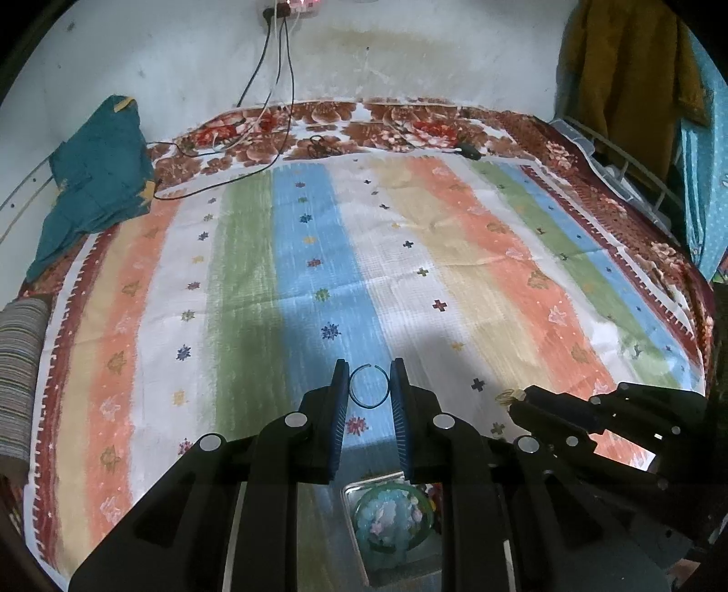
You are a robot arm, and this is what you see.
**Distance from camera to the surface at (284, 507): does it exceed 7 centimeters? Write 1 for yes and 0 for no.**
0

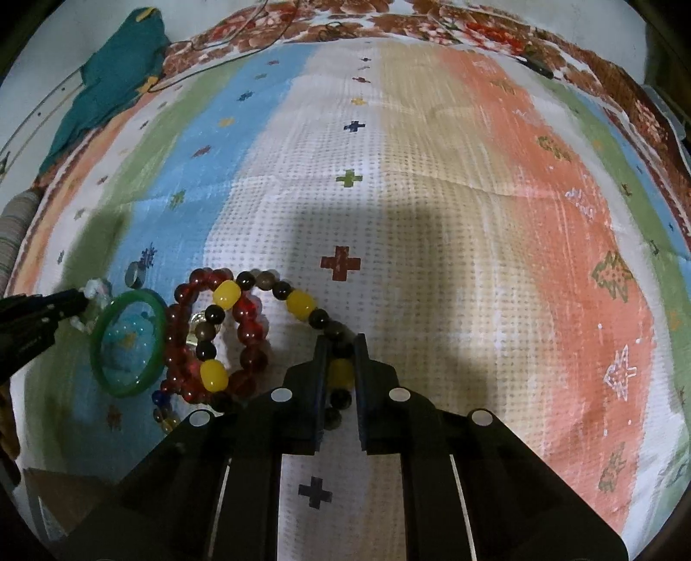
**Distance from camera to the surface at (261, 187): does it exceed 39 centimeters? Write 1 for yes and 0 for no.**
0

